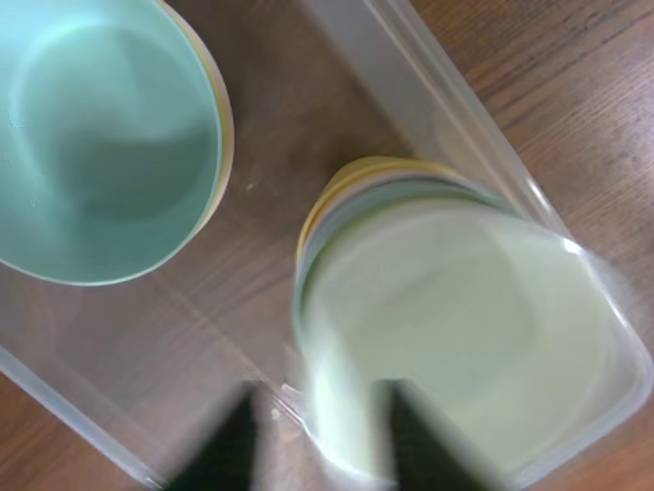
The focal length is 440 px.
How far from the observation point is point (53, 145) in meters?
0.208

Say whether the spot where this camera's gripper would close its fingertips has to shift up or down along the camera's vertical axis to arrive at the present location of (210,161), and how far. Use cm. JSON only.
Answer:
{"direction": "up", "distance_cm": 7.3}

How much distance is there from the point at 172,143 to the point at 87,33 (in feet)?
0.189

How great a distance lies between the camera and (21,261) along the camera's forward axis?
0.179m

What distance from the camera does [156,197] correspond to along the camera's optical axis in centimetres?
21.5

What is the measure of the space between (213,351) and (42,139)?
14.7cm

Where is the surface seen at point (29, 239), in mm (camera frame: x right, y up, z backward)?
(-128, 3, -188)

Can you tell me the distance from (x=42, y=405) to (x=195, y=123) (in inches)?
8.67

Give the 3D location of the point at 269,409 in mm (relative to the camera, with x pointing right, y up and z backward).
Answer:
(-37, -106, -286)

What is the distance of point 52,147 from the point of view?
208mm

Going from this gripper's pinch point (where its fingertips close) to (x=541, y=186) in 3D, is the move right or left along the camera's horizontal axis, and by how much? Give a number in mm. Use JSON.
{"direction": "right", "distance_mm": 118}

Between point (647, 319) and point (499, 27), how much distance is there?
0.192 m

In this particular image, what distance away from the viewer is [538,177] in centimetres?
23.9

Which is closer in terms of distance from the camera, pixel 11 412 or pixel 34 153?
pixel 34 153

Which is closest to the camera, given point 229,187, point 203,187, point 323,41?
point 203,187

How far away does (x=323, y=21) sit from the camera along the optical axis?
217mm

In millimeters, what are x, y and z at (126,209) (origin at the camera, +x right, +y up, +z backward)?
(-97, 18, -214)

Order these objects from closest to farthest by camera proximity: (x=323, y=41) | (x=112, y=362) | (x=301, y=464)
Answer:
(x=323, y=41), (x=112, y=362), (x=301, y=464)

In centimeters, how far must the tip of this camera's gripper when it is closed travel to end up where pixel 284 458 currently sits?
23.2

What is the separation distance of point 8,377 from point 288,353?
0.182 meters

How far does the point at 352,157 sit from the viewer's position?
23.7 cm

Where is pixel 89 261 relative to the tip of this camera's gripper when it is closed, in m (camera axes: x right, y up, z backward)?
(-0.102, 0.027, -0.095)

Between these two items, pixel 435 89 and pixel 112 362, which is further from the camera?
pixel 112 362

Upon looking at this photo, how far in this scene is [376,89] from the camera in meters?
0.226

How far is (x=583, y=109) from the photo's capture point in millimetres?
227

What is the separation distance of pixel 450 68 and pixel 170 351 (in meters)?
0.228

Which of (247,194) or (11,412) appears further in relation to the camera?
(11,412)
